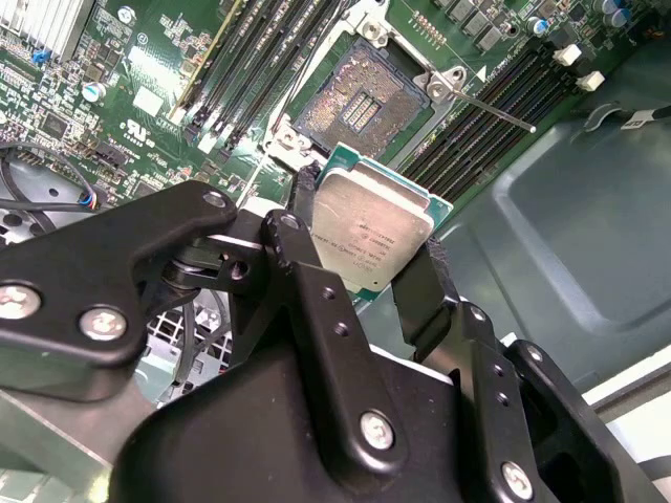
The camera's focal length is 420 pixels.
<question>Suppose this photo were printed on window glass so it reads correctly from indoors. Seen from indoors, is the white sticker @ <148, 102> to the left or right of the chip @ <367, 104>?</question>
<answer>left</answer>
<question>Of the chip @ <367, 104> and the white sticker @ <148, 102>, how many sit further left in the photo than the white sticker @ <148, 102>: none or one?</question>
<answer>none</answer>
